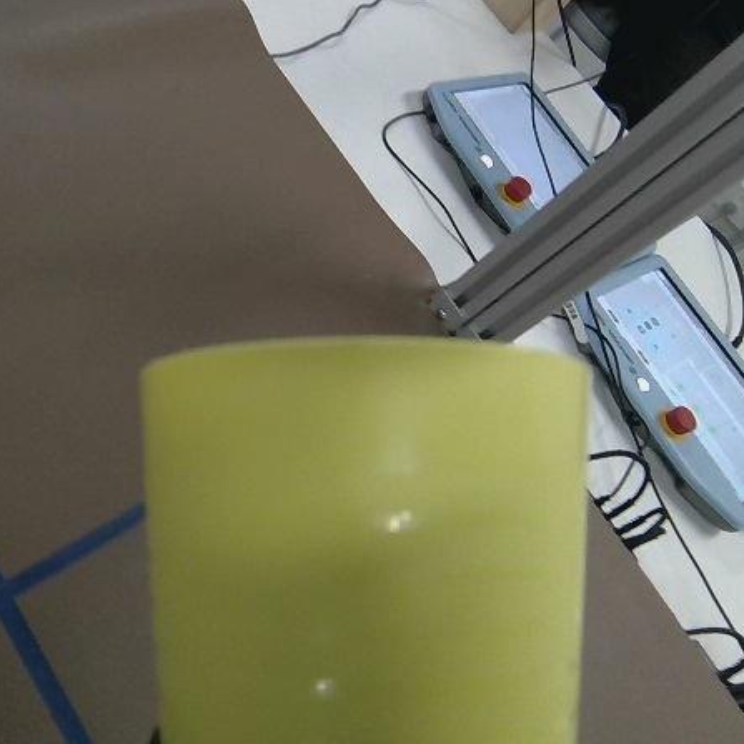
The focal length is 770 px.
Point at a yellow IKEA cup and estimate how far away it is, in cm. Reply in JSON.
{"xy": [367, 501], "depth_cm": 10.7}
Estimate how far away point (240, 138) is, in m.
0.606
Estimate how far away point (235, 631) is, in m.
0.115
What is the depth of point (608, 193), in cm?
47.4
